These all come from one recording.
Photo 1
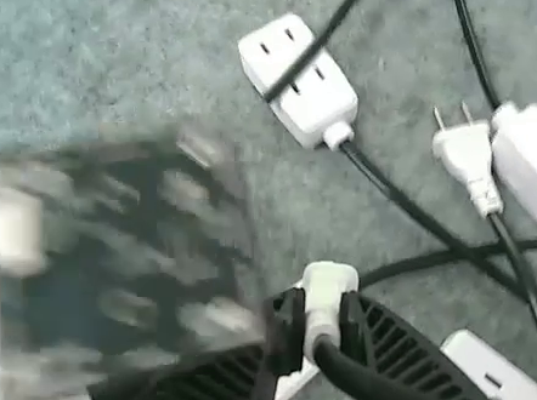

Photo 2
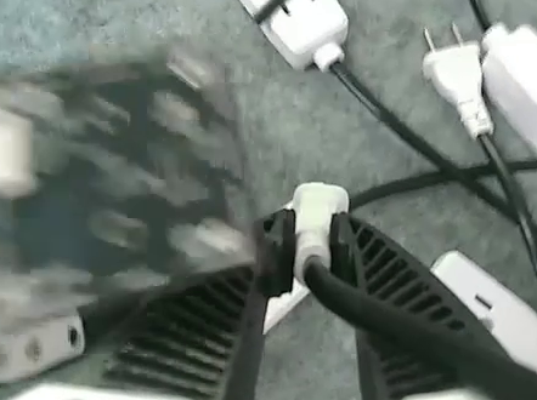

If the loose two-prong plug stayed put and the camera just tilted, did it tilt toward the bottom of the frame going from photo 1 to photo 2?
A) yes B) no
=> A
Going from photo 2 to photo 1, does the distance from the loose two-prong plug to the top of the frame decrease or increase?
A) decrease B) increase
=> B
